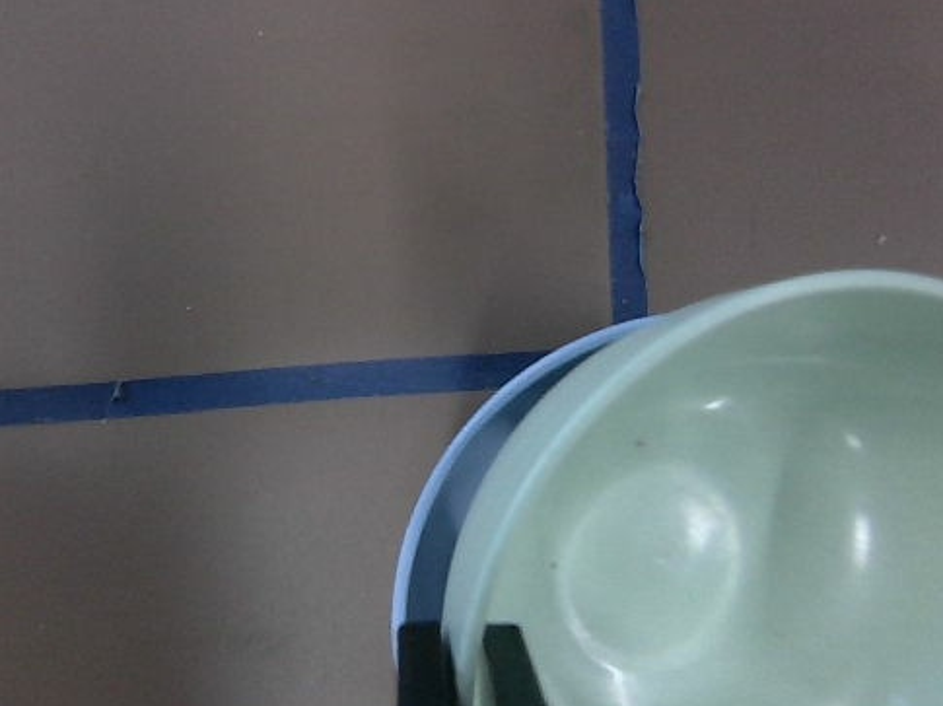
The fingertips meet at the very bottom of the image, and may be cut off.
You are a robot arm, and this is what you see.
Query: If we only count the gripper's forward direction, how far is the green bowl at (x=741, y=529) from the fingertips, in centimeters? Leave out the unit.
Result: 3.1
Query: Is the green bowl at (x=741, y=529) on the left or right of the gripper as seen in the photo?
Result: right
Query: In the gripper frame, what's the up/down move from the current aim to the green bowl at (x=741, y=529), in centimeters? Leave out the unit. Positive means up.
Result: 1.8
